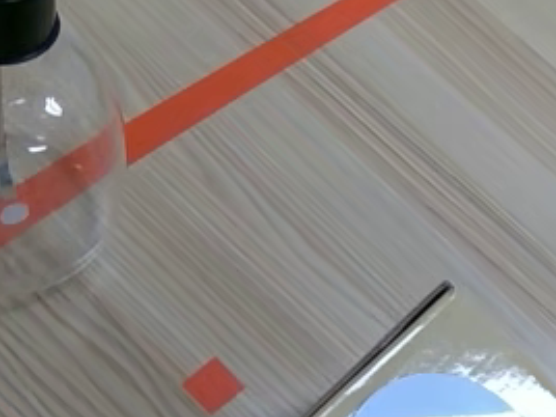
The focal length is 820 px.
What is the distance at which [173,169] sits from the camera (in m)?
0.40

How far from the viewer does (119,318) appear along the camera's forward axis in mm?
353

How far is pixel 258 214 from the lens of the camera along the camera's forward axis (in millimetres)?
396

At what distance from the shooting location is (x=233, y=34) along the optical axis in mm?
459

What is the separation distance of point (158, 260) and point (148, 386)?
0.06 m

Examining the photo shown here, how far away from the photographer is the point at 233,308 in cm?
36.7

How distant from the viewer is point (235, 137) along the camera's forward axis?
16.54 inches

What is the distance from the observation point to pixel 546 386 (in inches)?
10.16

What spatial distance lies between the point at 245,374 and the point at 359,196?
117 millimetres

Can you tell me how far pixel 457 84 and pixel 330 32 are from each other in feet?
0.26

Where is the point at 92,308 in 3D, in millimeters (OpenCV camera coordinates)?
(-77, 43, 353)

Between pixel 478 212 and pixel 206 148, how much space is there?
5.75 inches

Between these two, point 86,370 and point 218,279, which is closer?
point 86,370

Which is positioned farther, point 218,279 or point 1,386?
point 218,279

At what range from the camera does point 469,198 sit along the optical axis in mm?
433

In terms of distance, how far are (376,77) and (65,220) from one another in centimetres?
21.8

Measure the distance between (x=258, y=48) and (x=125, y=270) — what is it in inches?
6.18

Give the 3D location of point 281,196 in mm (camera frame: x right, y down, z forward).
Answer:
(2, -6, 406)

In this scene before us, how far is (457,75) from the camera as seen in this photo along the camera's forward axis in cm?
48.4

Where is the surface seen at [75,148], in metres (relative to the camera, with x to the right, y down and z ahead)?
(-0.070, -0.021, 0.299)
